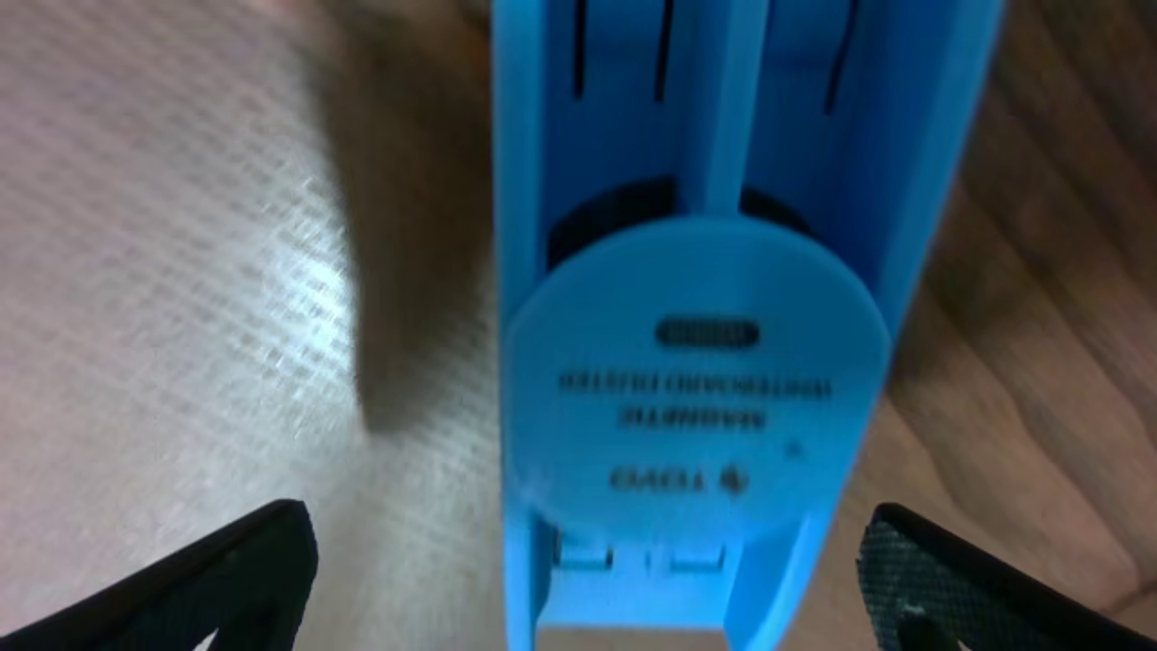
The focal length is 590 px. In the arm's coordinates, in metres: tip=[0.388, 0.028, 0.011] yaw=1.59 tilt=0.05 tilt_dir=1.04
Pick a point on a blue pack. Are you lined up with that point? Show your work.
Blue pack: at (729, 132)
Spot straight below the gripper: (573, 446)
Error right in the image: about 0.016 m
Error up in the image: about 0.064 m
Image right, in the arm's axes = (cos(yaw), sin(yaw)) = (cos(1.59), sin(1.59)) = (-0.019, 1.000)
Image up, in the arm's axes = (-sin(yaw), cos(yaw)) = (-1.000, -0.019)
Move = error right * image right + error up * image up = 0.016 * (-0.019, 1.000) + 0.064 * (-1.000, -0.019) = (-0.064, 0.015) m
Target = tip + move = (0.388, 0.028) + (-0.064, 0.015) = (0.324, 0.043) m
Distance to move = sqrt((-0.064)^2 + 0.015^2) = 0.066 m
Lined up (within 0.02 m)? 0.066 >= 0.02, so no
